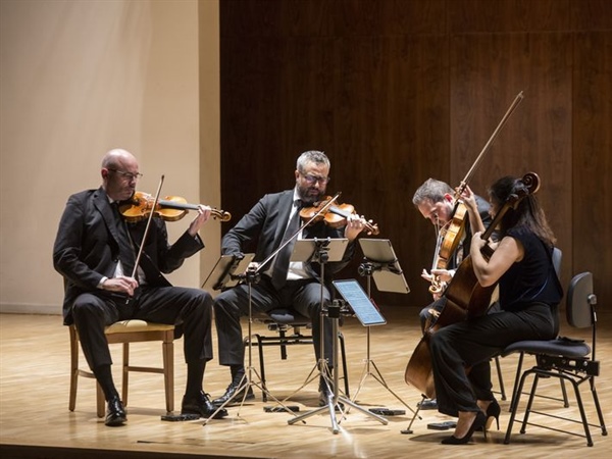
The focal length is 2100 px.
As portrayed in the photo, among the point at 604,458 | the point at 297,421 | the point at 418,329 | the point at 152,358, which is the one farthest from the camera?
the point at 418,329

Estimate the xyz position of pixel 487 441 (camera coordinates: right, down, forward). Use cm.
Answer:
(71, 83, 820)

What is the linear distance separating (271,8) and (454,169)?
2.10m

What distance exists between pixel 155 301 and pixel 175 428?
80cm

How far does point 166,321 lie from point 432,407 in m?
1.23

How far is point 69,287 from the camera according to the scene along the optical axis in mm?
9207

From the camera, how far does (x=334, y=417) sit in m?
8.59

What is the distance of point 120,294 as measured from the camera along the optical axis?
9.15m

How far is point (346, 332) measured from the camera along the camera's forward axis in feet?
47.8

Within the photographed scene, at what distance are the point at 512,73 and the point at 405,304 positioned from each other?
7.20 ft

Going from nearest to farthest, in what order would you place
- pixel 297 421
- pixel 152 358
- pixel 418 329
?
pixel 297 421 < pixel 152 358 < pixel 418 329

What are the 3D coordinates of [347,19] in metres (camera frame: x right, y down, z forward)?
(0.34, -1.74, 17.41)

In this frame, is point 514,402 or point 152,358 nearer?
point 514,402

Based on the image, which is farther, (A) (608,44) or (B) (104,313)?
(A) (608,44)

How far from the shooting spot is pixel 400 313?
16.6 metres

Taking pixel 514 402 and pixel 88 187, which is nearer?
pixel 514 402

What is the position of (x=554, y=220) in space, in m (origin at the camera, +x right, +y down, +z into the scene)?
(2.01, -0.07, 16.97)

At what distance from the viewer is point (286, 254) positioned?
392 inches

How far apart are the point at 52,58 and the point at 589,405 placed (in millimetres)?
7638

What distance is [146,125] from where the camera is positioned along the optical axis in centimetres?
1563

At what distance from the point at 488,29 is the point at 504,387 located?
674 centimetres

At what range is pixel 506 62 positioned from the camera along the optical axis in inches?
663

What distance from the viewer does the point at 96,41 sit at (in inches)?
628
